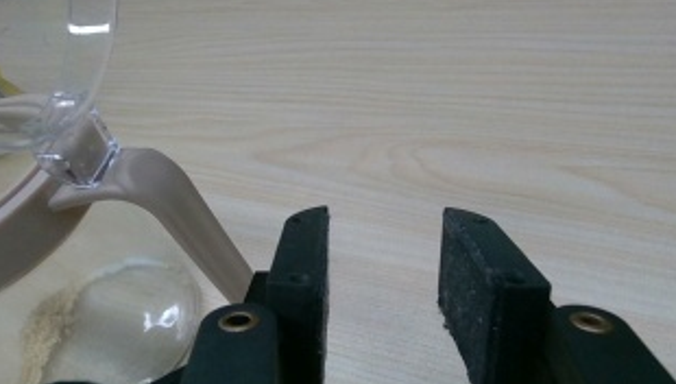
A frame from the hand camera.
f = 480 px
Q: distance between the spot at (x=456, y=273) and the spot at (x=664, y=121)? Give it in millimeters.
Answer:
193 mm.
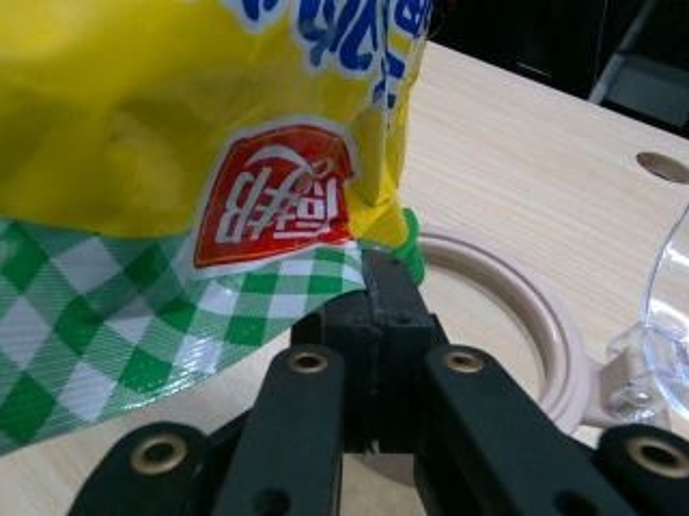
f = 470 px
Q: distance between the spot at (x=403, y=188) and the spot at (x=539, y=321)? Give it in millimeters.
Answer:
212 mm.
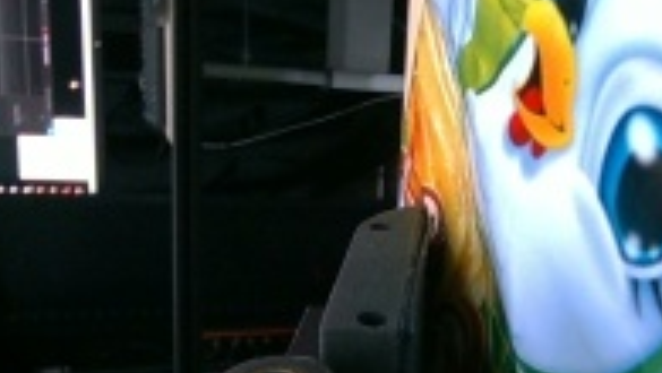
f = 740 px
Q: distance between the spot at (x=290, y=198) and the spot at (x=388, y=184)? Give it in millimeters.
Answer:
355 mm.
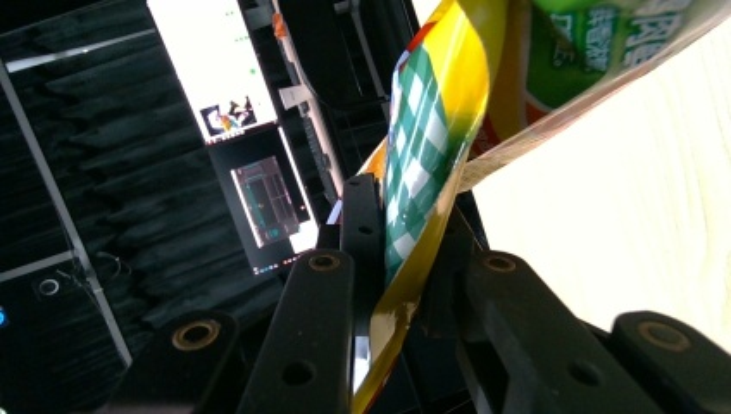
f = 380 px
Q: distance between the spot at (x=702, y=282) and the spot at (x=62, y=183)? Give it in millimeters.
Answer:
2499 mm.
